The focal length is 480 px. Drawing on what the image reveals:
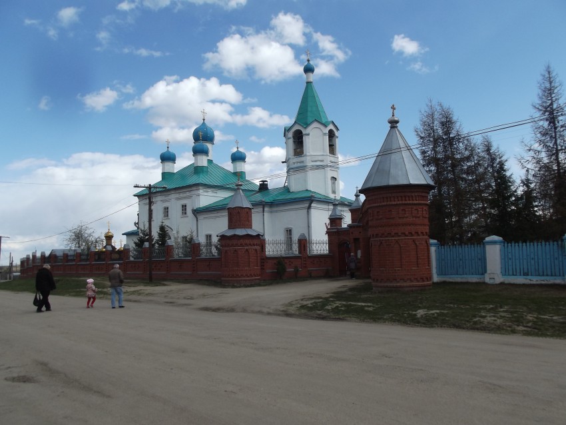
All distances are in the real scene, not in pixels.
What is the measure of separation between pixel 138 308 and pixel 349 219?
28136mm

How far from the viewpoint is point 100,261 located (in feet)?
123

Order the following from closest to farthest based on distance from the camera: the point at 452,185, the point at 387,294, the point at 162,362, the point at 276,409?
the point at 276,409 < the point at 162,362 < the point at 387,294 < the point at 452,185

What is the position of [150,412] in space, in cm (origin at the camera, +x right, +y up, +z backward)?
(-139, -211, -502)

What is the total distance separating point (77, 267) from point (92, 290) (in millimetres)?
24603

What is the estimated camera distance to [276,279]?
26438mm

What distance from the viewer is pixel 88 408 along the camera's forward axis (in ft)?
17.3

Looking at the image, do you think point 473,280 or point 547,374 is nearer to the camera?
point 547,374

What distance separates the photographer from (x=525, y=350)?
315 inches

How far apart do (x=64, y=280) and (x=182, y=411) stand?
107ft

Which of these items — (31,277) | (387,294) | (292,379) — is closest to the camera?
(292,379)

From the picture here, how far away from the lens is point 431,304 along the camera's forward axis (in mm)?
13070

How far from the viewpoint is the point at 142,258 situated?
1289 inches

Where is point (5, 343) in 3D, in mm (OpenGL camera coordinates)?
(-5599, -2642, -9617)

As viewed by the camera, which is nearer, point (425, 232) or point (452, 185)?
point (425, 232)

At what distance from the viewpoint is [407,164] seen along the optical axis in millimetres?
16875

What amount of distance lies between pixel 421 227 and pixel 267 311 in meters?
6.16

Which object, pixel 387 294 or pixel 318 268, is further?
pixel 318 268

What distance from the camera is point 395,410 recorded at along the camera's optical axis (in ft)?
16.1

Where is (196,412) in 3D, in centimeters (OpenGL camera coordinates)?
(-91, -209, -498)

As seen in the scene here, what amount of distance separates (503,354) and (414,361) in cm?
163

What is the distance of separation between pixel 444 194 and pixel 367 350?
866 inches

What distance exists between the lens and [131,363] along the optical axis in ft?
24.0
